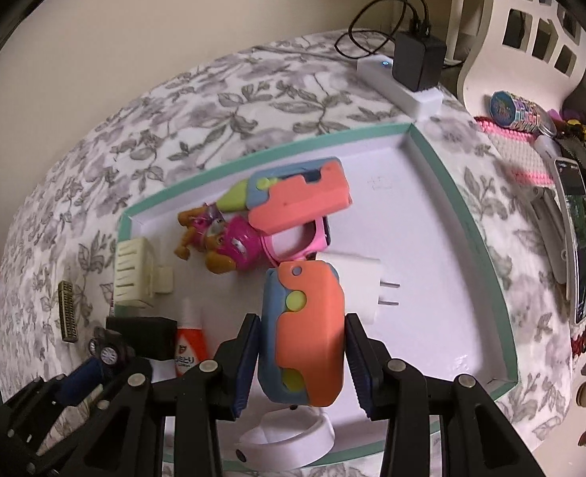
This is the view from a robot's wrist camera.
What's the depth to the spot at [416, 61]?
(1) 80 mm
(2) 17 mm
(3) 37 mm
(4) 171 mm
4
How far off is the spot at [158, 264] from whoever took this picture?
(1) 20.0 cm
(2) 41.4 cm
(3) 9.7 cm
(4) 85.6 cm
1
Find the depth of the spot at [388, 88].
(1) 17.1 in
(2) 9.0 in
2
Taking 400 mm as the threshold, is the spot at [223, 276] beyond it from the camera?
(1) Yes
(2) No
2
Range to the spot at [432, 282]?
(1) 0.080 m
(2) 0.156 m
2
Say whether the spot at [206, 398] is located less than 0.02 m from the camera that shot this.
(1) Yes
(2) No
2
